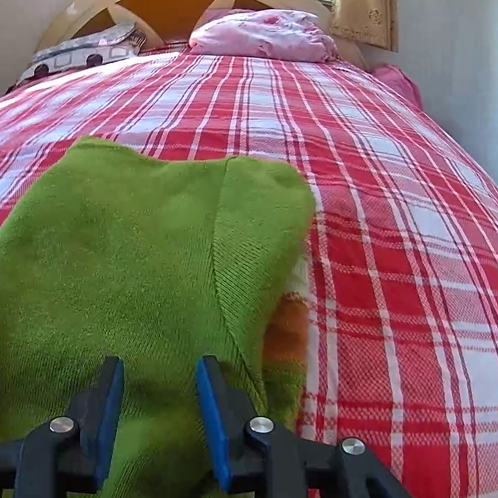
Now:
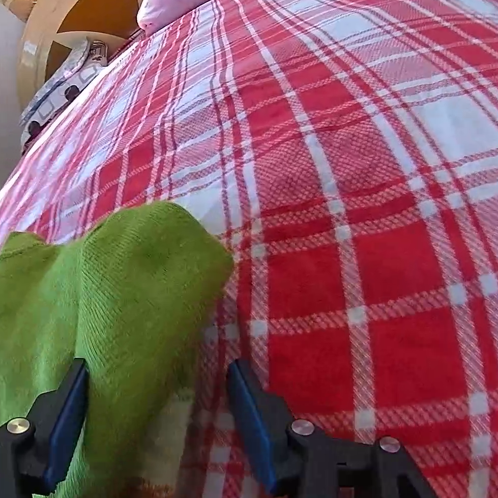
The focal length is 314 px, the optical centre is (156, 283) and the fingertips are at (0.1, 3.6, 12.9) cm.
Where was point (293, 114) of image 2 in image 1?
[342, 174]
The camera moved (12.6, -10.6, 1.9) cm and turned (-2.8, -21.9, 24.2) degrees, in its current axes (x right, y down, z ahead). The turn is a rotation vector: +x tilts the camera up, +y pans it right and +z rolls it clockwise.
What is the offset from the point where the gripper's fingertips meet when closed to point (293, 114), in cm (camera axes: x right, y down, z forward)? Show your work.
Match in image 1: (342, 174)
Lens distortion: too large to triangulate
Depth ≈ 16.7 cm
Right of the camera ≈ 8.8 cm
Down from the camera ≈ -10.9 cm
Offset = (right, down, depth) - fingertips = (8.8, -10.9, 16.7) - (0.1, 3.6, 12.9) = (8.7, -14.5, 3.8) cm
Between the fingers? no
